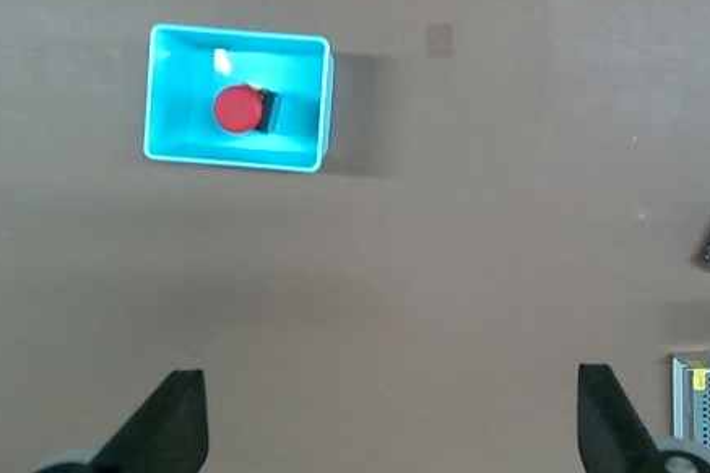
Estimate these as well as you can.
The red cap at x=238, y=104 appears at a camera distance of 50 cm.
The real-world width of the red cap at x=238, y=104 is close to 4 cm.
